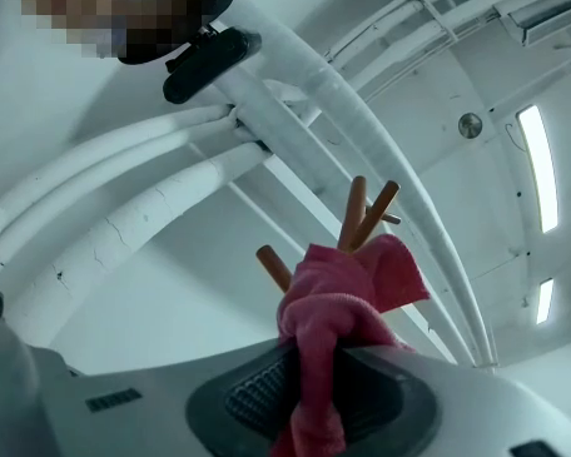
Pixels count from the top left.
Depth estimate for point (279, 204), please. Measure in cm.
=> Its depth is about 85.4 cm.
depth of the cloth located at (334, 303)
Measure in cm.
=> Maybe 9.3 cm.
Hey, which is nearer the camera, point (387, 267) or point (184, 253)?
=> That would be point (387, 267).
